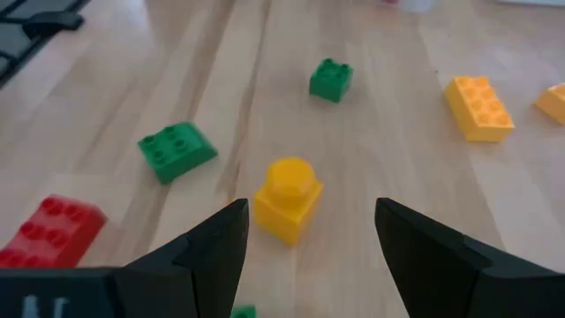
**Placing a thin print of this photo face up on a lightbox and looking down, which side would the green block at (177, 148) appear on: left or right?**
left

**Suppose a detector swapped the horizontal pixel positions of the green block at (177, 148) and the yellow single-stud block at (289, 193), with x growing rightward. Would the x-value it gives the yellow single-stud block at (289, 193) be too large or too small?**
too small

